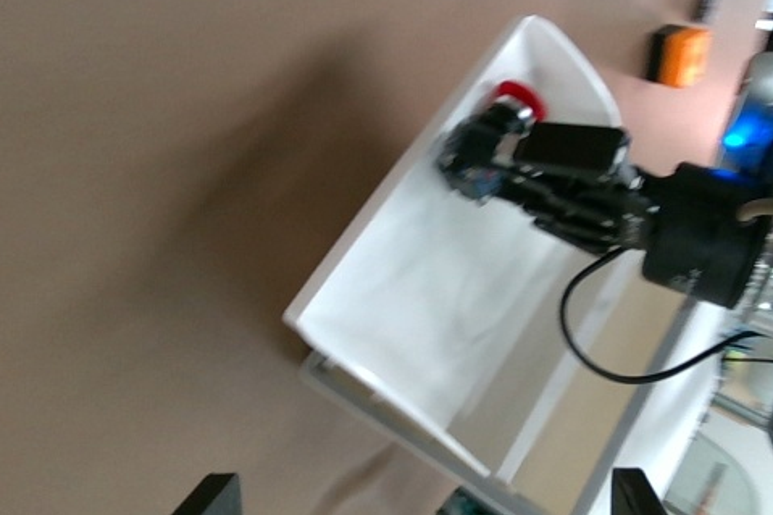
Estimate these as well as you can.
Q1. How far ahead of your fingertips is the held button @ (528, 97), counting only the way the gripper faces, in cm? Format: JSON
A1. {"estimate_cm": 26.0}

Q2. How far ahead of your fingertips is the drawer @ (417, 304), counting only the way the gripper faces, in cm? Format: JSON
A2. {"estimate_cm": 27.9}

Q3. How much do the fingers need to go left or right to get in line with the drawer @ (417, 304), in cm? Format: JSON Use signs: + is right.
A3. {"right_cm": -2.7}

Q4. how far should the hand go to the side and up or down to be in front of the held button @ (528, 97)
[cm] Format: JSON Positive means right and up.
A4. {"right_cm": 4.8, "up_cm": 13.8}

